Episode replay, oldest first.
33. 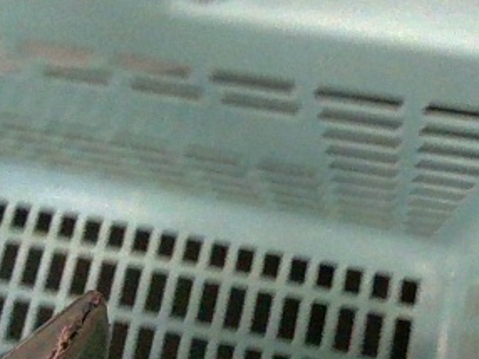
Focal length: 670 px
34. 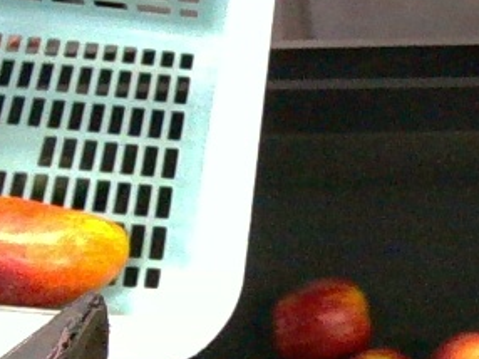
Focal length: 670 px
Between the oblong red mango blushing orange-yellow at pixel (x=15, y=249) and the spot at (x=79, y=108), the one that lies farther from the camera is the spot at (x=79, y=108).
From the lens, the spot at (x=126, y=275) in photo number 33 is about 14.0 inches away.
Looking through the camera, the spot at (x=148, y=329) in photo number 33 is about 13.6 inches away.
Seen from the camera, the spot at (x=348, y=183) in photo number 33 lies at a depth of 10.1 inches.
